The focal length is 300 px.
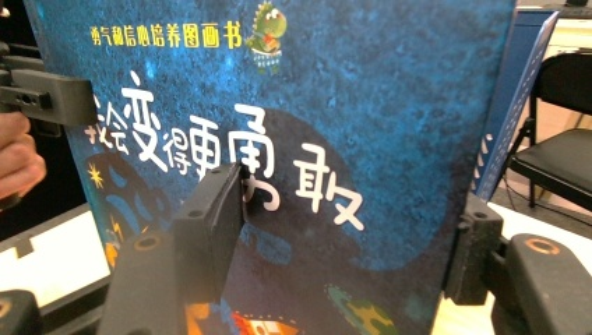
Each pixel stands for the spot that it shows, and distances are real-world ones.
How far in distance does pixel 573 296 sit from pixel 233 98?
0.088 metres

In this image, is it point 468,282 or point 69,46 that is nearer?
point 468,282

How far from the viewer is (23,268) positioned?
0.417 meters

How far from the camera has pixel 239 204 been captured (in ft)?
0.315

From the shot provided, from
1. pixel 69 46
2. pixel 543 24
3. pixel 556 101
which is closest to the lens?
pixel 69 46

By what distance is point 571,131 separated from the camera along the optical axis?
1127mm

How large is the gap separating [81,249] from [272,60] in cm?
49.4

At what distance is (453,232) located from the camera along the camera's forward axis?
0.069 meters

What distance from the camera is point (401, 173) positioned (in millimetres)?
70

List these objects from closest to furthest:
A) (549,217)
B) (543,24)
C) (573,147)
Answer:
(543,24) < (573,147) < (549,217)

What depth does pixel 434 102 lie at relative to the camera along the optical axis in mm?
61

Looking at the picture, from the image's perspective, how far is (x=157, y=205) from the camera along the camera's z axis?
0.551 ft

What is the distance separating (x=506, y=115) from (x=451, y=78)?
1.175 feet

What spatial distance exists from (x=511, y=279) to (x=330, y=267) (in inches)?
1.81

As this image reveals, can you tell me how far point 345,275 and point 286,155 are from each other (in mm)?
40

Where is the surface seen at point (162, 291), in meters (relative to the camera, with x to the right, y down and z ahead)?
(-0.023, 0.022, 0.053)

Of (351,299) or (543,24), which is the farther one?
(543,24)

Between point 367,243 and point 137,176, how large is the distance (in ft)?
0.462

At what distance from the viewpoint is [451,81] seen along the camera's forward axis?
58 millimetres

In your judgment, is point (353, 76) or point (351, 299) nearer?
point (353, 76)

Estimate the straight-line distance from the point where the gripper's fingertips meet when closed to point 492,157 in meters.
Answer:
0.350

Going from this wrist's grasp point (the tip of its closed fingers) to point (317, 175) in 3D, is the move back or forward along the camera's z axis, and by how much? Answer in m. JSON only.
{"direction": "back", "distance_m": 0.029}

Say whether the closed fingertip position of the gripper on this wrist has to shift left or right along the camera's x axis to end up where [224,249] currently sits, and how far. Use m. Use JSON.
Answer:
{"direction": "left", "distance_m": 0.027}

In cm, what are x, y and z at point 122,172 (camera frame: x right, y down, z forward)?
(-10.3, 0.3, 17.9)

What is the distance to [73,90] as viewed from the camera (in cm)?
15.1

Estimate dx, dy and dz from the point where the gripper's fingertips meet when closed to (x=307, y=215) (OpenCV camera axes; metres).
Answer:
(-0.005, 0.008, -0.022)

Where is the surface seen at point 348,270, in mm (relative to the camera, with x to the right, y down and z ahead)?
(15, 30, 89)
